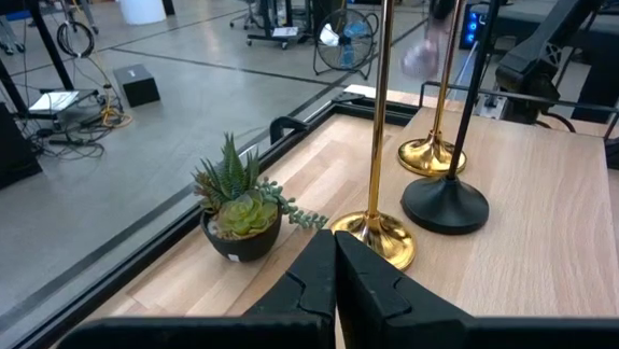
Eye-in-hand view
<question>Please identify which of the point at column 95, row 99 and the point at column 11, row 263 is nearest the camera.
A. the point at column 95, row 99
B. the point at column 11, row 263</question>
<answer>B</answer>
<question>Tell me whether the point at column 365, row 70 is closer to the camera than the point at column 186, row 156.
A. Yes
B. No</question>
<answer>B</answer>
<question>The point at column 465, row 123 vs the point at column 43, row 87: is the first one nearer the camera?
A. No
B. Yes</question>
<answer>B</answer>
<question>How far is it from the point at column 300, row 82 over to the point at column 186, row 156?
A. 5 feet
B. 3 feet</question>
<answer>A</answer>
